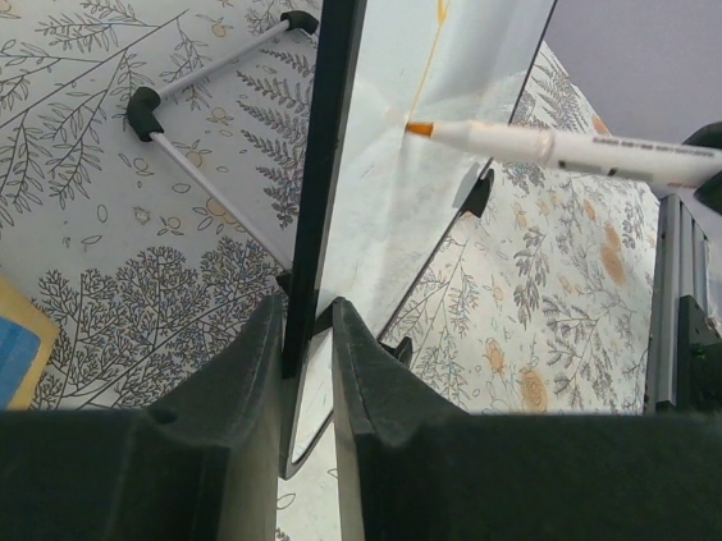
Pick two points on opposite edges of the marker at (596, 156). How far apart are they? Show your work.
True size ≈ 7.3 cm
Edges: (418, 135), (720, 171)
Apparent size = sqrt((720 - 418)^2 + (171 - 135)^2) = 304 px
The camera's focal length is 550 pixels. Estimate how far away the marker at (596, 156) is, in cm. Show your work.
Distance from the camera = focal length * true size / apparent size = 550 * 7.3 / 304 = 13.2 cm
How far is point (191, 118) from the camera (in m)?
0.258
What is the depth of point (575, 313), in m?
0.420
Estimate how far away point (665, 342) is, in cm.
49.9
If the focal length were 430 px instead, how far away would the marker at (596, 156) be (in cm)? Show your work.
Distance from the camera = focal length * true size / apparent size = 430 * 7.3 / 304 = 10.3 cm
